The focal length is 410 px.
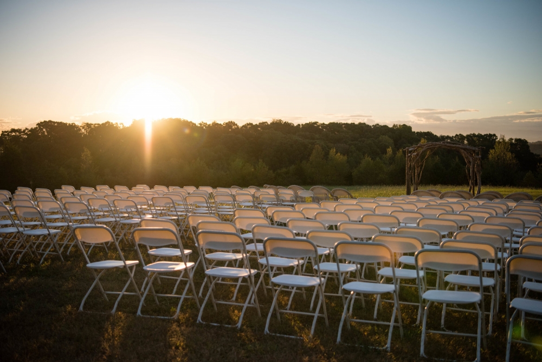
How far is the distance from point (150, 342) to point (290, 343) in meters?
1.22

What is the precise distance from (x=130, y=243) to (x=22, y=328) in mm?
4203

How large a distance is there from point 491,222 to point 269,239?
347 cm

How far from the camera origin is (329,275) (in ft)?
19.1

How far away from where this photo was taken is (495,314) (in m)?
4.08

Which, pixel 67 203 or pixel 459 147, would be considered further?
pixel 459 147

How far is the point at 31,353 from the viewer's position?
3340mm

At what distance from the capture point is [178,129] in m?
49.1

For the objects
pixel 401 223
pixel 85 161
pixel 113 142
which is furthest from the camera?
pixel 113 142

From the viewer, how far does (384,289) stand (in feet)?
11.9

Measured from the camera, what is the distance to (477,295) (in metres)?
3.52

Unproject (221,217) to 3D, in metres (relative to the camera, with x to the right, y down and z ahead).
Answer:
(-1.29, 0.95, 10.79)

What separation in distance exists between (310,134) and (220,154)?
14.0 metres

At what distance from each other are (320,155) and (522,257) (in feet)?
136

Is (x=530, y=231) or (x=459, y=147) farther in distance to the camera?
(x=459, y=147)

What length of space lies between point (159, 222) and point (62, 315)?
57.3 inches

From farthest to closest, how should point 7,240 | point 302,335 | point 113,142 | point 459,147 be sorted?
1. point 113,142
2. point 459,147
3. point 7,240
4. point 302,335

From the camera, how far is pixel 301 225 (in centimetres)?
492

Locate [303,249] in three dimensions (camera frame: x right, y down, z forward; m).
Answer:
(0.30, 0.63, 3.78)

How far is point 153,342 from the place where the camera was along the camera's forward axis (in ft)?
11.7

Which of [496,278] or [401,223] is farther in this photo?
[401,223]

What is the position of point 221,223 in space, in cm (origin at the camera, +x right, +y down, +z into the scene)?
(-54, 47, 455)

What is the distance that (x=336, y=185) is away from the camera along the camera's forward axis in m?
43.0
